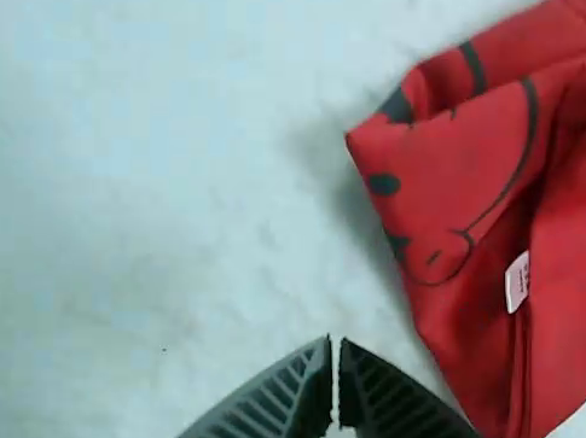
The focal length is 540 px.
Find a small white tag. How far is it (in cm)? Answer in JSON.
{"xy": [516, 281], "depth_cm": 19.2}
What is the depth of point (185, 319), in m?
0.23
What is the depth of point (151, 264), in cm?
22.7
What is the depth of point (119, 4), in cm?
20.9
